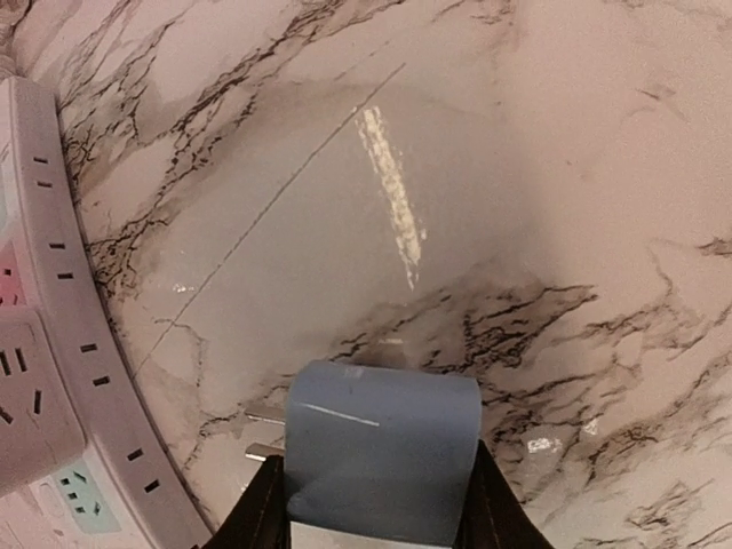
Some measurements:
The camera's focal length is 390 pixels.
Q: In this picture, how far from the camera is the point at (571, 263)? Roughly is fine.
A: approximately 10 cm
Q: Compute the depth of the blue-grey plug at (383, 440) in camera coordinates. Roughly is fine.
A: approximately 8 cm
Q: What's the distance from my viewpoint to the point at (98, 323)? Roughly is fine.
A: approximately 13 cm
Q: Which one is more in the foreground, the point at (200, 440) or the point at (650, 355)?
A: the point at (650, 355)
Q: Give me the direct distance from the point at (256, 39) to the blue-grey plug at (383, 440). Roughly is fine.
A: approximately 13 cm
